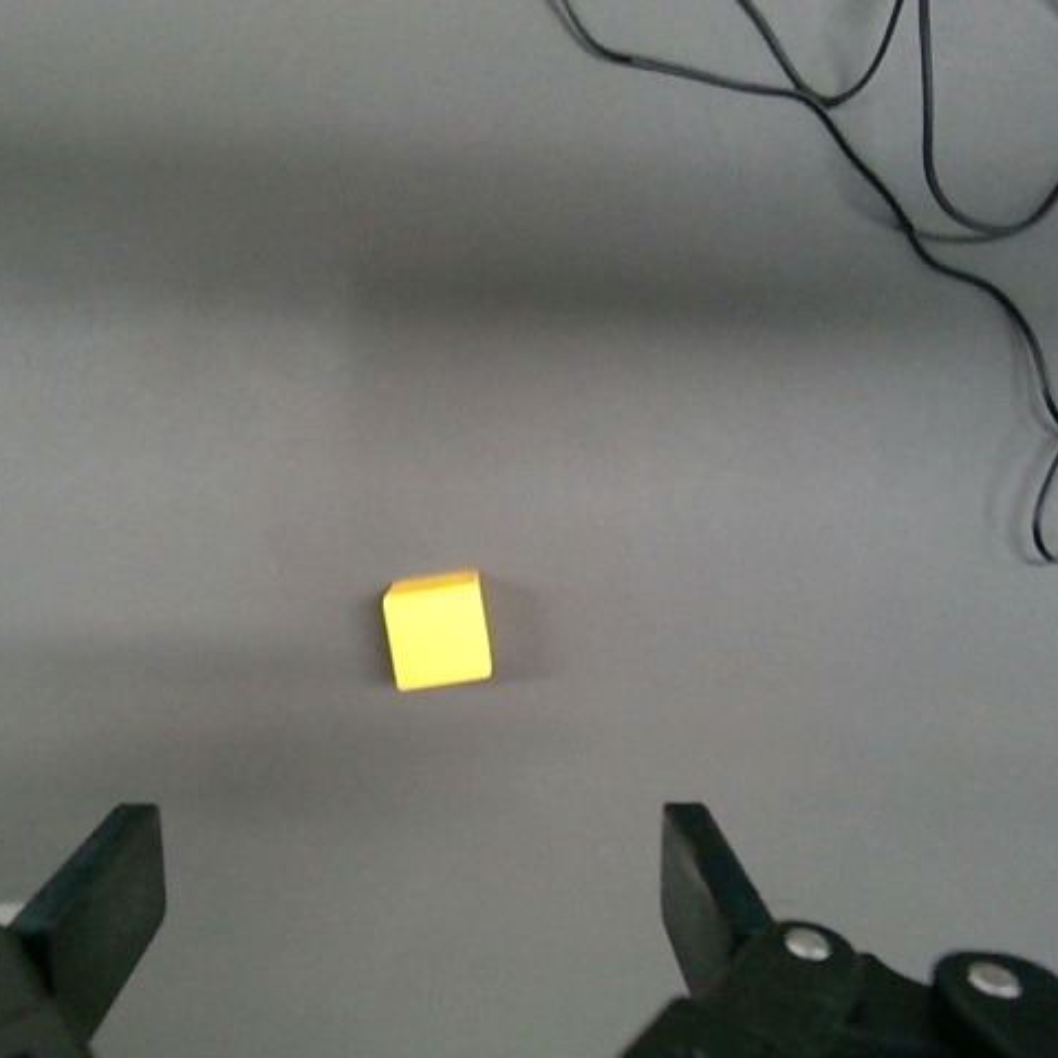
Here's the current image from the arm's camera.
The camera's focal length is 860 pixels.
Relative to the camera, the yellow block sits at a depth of 44.0 centimetres.
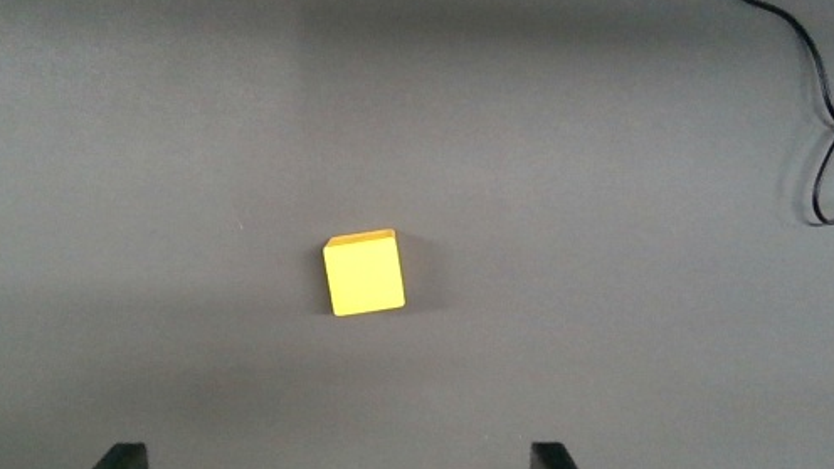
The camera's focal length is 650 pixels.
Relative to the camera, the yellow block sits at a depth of 44.8 centimetres.
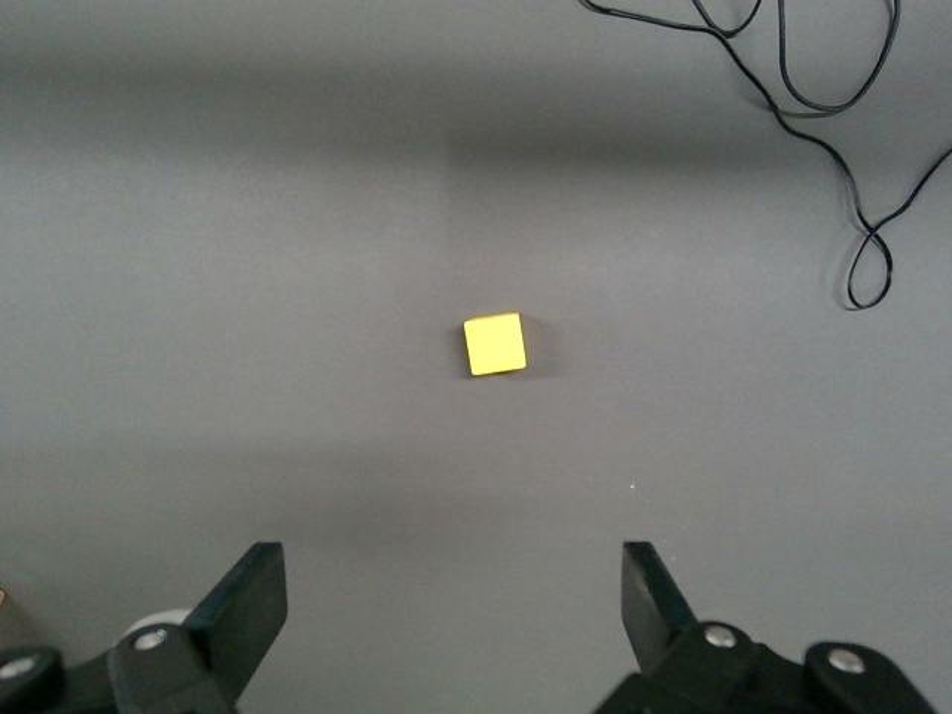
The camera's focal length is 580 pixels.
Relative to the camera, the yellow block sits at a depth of 52.0 centimetres.
